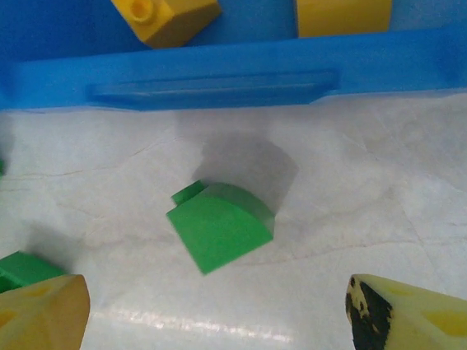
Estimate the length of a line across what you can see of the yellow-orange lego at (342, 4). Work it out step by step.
True size ~ 3.3 cm
Edge pixels: (295, 4), (391, 4)
Size in pixels = 391 - 295 = 96 px
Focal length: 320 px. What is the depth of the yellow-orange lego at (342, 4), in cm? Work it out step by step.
Depth = focal length * true size / size in pixels = 320 * 3.3 / 96 = 11.0 cm
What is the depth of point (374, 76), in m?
0.083
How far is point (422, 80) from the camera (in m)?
0.081
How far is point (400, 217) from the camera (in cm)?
13.7
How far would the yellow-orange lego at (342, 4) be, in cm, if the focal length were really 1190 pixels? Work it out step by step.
Depth = focal length * true size / size in pixels = 1190 * 3.3 / 96 = 40.9 cm
